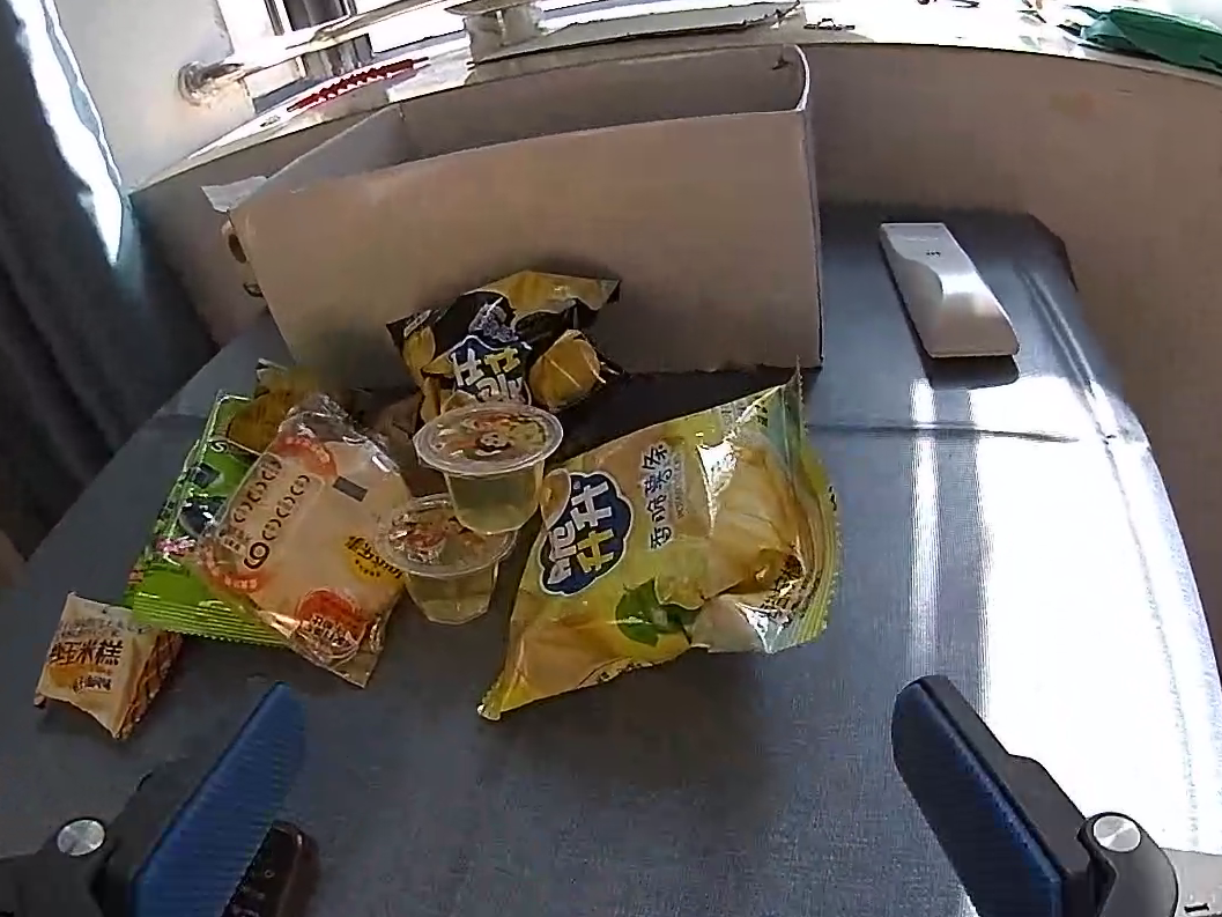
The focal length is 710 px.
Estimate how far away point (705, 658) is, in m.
0.212
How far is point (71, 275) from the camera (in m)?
0.560
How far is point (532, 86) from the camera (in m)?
0.430
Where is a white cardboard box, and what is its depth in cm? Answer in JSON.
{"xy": [660, 174], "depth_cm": 26.4}
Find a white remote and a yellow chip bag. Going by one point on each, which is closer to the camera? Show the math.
White remote: pixel (955, 315), depth ≈ 28.6 cm
Yellow chip bag: pixel (686, 534), depth ≈ 18.6 cm
Compare the depths: 18.6 < 28.6
Answer: yellow chip bag
